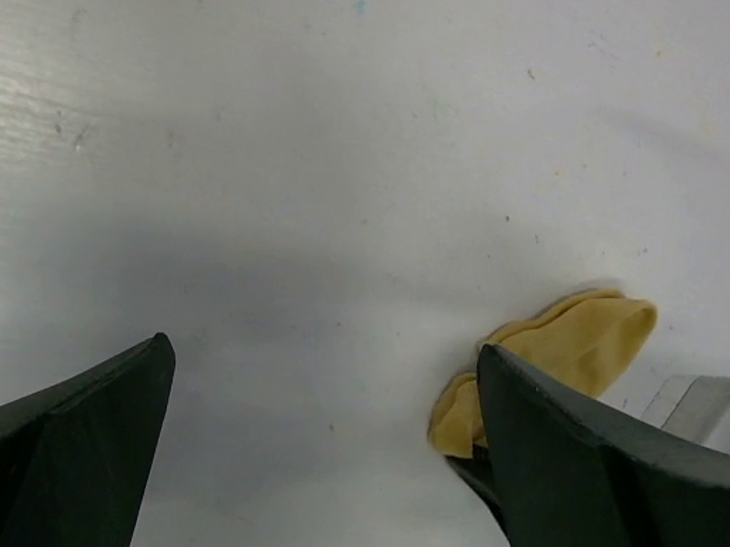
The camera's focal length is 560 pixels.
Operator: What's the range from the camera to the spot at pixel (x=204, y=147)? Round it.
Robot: 22 centimetres.
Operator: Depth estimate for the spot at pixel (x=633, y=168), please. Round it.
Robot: 35 centimetres.
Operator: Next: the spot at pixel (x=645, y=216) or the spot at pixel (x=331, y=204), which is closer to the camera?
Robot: The spot at pixel (x=331, y=204).
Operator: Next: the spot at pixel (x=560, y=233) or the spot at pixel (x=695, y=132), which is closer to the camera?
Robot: The spot at pixel (x=560, y=233).
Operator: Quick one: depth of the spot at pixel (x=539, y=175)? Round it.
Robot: 31 centimetres.
